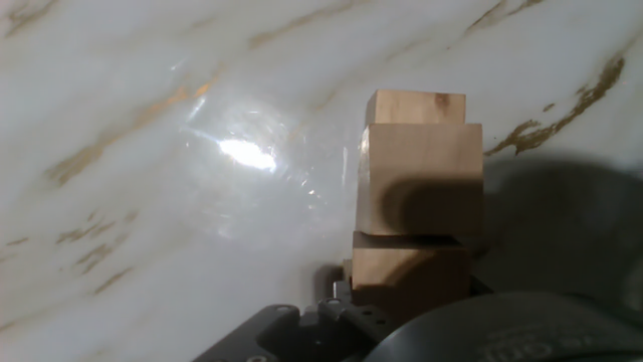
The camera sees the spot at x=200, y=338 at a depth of 0.29m.
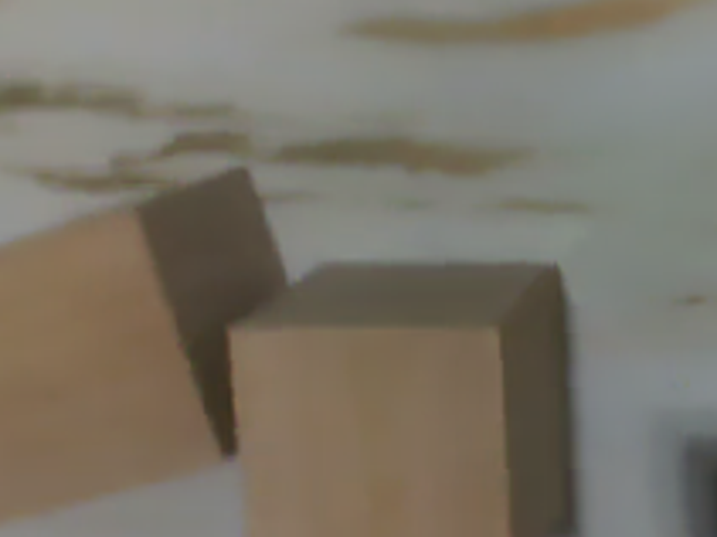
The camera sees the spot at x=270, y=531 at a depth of 0.28m.
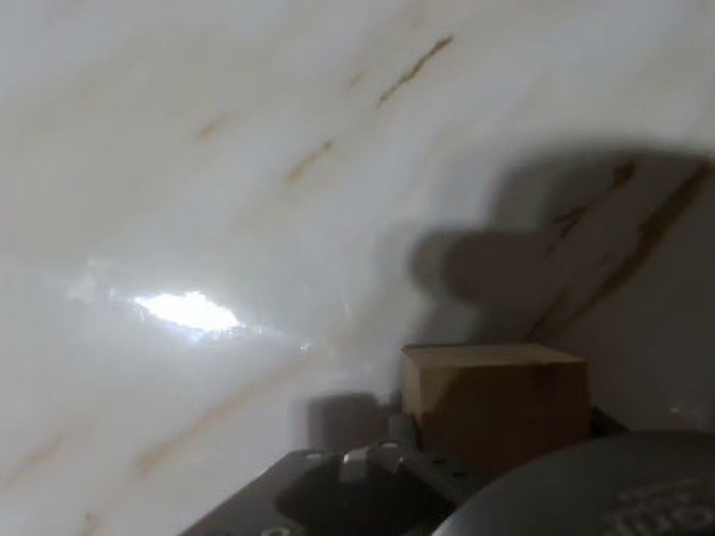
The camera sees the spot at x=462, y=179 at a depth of 0.25m.
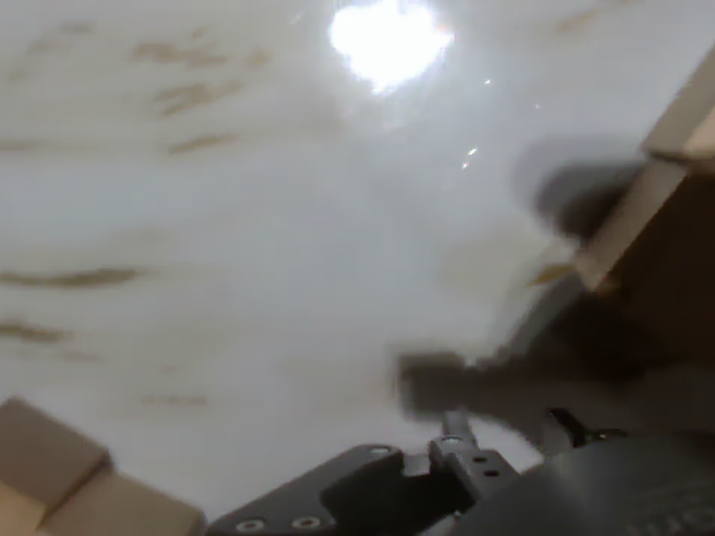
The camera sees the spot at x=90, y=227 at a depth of 0.29m.
